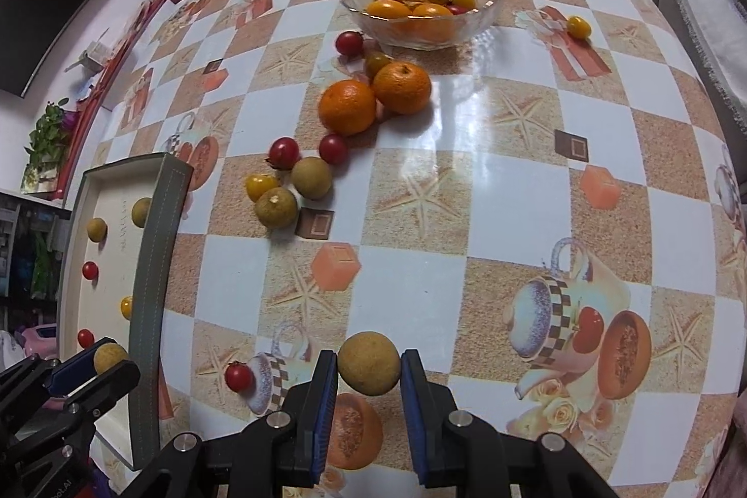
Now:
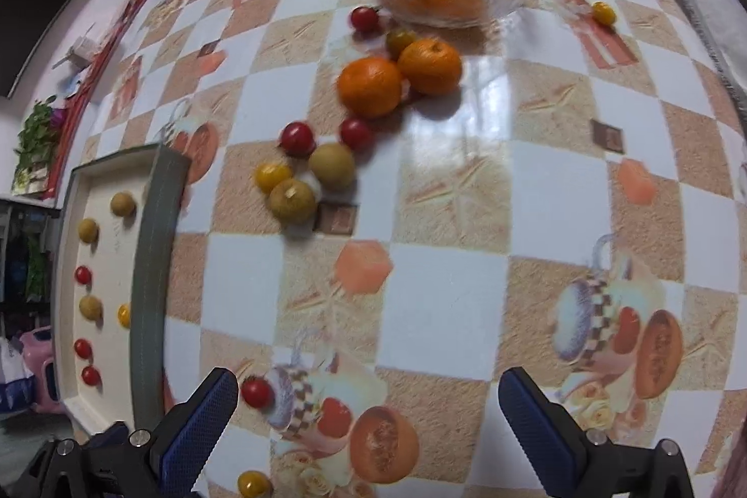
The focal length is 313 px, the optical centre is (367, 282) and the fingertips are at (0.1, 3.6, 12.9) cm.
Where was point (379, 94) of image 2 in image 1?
[353, 113]
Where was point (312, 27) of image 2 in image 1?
[304, 49]
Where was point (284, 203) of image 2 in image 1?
[270, 208]
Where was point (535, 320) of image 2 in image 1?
[491, 317]
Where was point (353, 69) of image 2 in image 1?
[332, 91]
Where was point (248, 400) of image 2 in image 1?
[230, 384]
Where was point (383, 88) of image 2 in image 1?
[356, 108]
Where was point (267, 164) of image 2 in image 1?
[256, 175]
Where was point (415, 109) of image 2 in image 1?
[388, 125]
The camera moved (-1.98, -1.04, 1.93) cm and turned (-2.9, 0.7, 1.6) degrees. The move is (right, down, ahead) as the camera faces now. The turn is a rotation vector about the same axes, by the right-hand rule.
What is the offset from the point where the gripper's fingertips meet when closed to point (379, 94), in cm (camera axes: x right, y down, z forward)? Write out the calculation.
In image 1: (353, 113)
Lens distortion: too large to triangulate
Depth by eye ≈ 14.3 cm
Right of the camera ≈ 0.6 cm
Down from the camera ≈ -9.9 cm
Offset = (right, down, depth) - fingertips = (0.6, -9.9, 14.3) - (0.1, 3.6, 12.9) = (0.5, -13.5, 1.4) cm
Between the fingers? no
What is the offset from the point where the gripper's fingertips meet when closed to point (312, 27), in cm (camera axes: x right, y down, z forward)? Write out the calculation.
In image 1: (304, 49)
Lens distortion: too large to triangulate
Depth by eye ≈ 18.6 cm
Right of the camera ≈ -4.4 cm
Down from the camera ≈ -20.5 cm
Offset = (right, down, depth) - fingertips = (-4.4, -20.5, 18.6) - (0.1, 3.6, 12.9) = (-4.5, -24.1, 5.7) cm
Between the fingers? no
